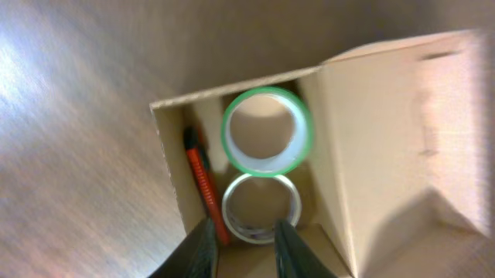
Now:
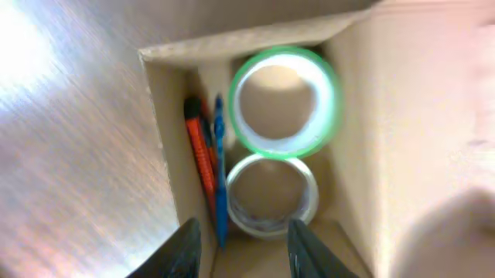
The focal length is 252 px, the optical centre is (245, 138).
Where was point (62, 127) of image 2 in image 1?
[73, 161]
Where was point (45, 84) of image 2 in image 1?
[59, 125]
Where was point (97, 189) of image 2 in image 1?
[103, 213]
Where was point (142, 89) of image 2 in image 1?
[143, 126]
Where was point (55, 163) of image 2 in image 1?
[66, 192]
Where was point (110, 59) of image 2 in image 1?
[115, 102]
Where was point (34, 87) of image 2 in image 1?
[49, 128]
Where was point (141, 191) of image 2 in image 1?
[143, 213]
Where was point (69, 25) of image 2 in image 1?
[80, 76]
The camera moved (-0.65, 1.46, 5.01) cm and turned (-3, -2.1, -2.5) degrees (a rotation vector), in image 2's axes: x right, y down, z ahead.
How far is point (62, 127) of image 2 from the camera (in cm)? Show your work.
In image 1: (73, 161)
Lens distortion: small
Without the rotation = (73, 161) rotated by (3, 2.1, 2.5) degrees = (86, 140)
Shift in x = 86 - 62 = 24 px
Pixels from centre = 86 - 245 = -159 px
Depth = (focal length * move right - pixels from centre * move ahead) / shift = (252 * (-0.65) - (-159) * 5.01) / 24 = (-163.8 - (-796.59)) / 24 = 632.79 / 24 = 26.4 cm
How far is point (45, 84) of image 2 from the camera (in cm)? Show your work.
In image 1: (59, 125)
Lens distortion: small
Without the rotation = (59, 125) rotated by (3, 2.1, 2.5) degrees = (73, 104)
Shift in x = 73 - 45 = 28 px
Pixels from centre = 73 - 245 = -172 px
Depth = (focal length * move right - pixels from centre * move ahead) / shift = (252 * (-0.65) - (-172) * 5.01) / 28 = (-163.8 - (-861.72)) / 28 = 697.92 / 28 = 24.9 cm
